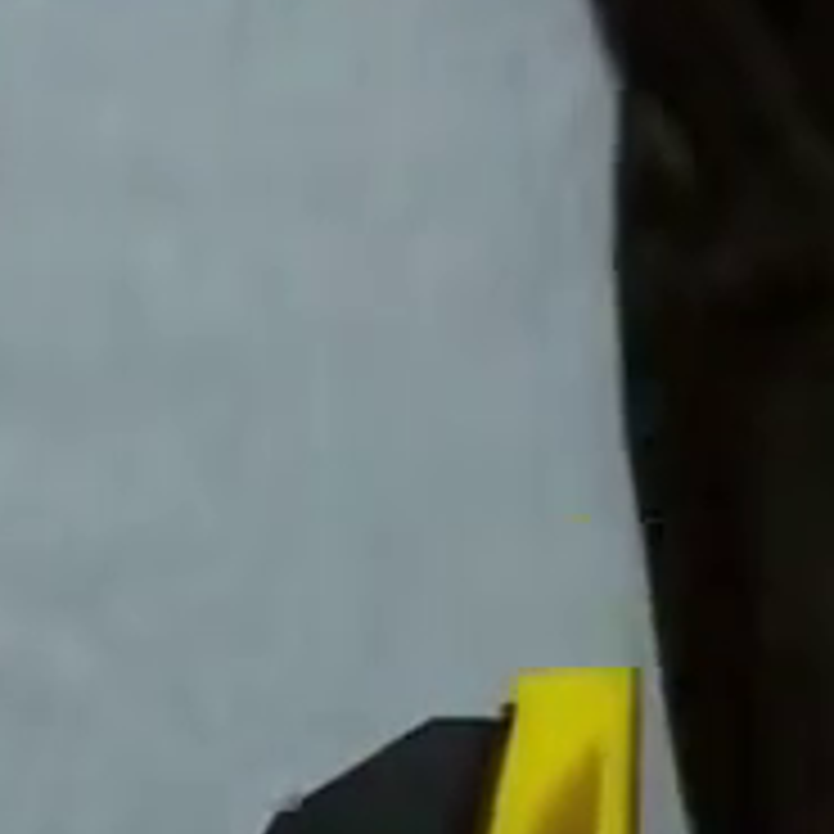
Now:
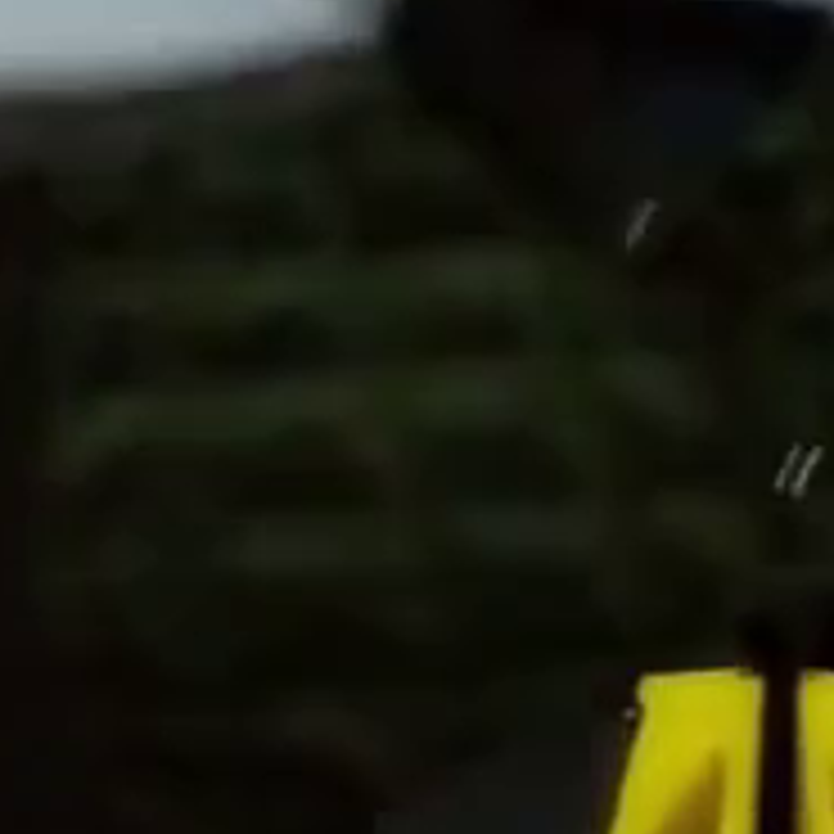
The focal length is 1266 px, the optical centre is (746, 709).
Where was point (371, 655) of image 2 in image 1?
out of view
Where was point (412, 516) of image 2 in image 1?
out of view
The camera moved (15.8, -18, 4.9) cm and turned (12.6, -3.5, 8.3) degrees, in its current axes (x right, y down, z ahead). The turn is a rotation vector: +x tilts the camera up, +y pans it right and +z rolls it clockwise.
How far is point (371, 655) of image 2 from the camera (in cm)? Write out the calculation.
Match in image 1: out of view, so can't triangulate
Estimated depth ≈ 27.9 cm
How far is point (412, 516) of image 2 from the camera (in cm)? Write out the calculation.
Match in image 1: out of view, so can't triangulate
Estimated depth ≈ 29.8 cm
